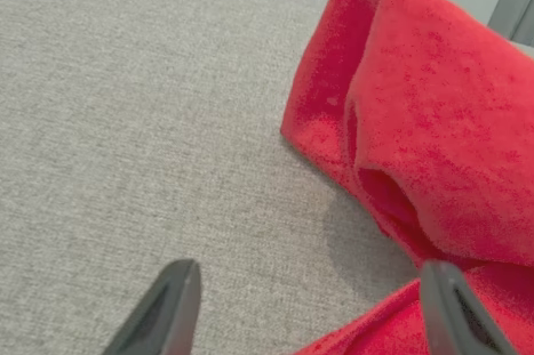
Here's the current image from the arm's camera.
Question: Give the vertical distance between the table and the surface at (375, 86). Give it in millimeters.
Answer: The surface at (375, 86) is 58 millimetres above the table.

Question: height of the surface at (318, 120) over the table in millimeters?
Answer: Relative to the table, the height of the surface at (318, 120) is 15 millimetres.

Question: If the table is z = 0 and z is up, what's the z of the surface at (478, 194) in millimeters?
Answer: The surface at (478, 194) is 54 millimetres above the table.

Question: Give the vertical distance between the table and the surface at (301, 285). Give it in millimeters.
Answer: The surface at (301, 285) is 0 millimetres above the table.

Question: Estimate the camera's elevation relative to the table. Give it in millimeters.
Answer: The camera is 137 millimetres above the table.

